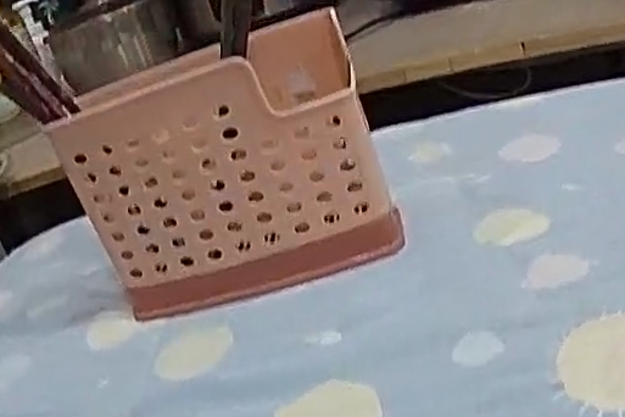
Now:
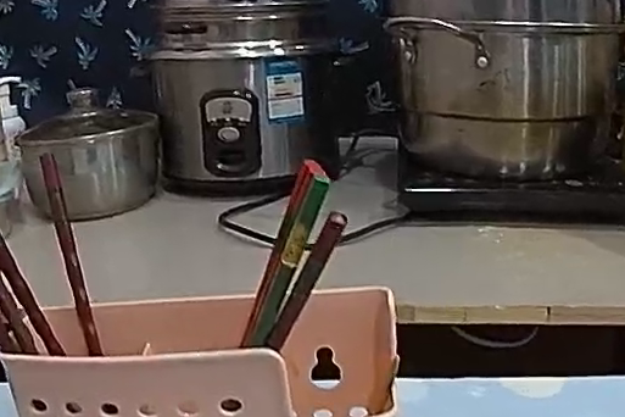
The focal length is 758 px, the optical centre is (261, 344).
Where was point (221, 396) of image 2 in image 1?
[212, 106]
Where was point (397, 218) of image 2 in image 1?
[391, 15]
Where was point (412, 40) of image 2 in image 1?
out of view
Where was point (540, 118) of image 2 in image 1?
out of view
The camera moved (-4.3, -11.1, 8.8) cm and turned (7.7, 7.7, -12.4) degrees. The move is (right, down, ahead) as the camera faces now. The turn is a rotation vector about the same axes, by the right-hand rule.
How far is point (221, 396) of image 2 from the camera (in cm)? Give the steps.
Match in image 1: (212, 106)
Lens distortion: too large to triangulate
Depth ≈ 33.0 cm
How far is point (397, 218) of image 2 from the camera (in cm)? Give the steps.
Match in image 1: (391, 15)
Lens distortion: too large to triangulate
Depth ≈ 81.5 cm
